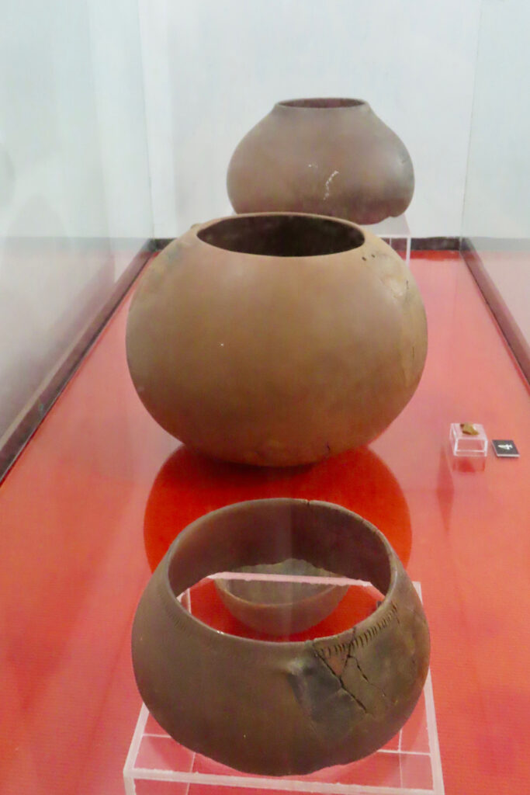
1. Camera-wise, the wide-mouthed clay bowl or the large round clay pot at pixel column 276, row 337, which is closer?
the wide-mouthed clay bowl
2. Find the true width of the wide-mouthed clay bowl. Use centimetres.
My estimate is 21.6 cm.
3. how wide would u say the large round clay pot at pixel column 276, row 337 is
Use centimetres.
I'd put it at 29.4 cm.
